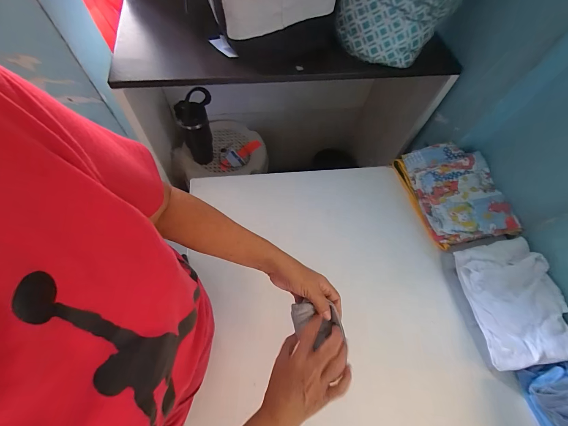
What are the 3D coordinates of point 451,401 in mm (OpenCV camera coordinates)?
(386, 435, 615)

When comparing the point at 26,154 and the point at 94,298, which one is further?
the point at 94,298

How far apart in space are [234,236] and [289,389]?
0.212 m

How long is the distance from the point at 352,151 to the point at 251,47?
0.669 meters

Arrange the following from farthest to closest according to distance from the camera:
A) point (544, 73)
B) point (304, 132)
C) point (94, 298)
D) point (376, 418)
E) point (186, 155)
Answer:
1. point (304, 132)
2. point (186, 155)
3. point (376, 418)
4. point (544, 73)
5. point (94, 298)

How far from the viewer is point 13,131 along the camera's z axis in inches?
6.52

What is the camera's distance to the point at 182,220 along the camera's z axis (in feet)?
1.237

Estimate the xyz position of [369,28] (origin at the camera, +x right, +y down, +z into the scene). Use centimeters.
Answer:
(17.8, -38.5, 55.8)

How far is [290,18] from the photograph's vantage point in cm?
54.4

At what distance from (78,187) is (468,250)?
28.02 inches

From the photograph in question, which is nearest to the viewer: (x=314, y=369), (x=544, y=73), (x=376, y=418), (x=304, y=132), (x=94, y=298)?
(x=94, y=298)

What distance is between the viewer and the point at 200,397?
1.570ft

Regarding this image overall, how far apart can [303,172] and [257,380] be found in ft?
1.640

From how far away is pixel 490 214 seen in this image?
646 millimetres

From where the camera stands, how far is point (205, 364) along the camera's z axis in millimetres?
425

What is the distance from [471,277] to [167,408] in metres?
0.608

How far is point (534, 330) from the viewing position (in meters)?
0.551

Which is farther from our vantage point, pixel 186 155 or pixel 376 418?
pixel 186 155

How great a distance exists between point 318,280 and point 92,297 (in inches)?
11.02

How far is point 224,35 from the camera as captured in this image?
1.951ft

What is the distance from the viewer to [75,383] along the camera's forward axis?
197 millimetres

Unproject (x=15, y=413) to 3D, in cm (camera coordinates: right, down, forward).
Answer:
(-16.5, 12.2, 16.4)

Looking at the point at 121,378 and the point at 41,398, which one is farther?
the point at 121,378
